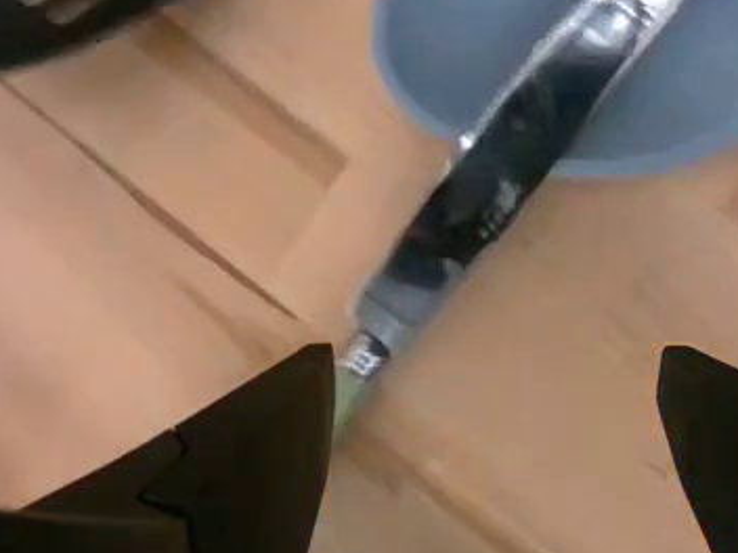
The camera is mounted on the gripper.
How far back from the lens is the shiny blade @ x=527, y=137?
~141 mm

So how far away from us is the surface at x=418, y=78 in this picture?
~149 mm

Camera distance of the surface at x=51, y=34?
~168 mm

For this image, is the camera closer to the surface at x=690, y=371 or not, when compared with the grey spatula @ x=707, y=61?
Yes

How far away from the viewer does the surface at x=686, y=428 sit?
~93 mm

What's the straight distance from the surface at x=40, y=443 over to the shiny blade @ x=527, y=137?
~173 mm

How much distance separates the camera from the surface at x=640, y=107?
~136 mm

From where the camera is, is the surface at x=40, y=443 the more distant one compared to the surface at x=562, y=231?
Yes

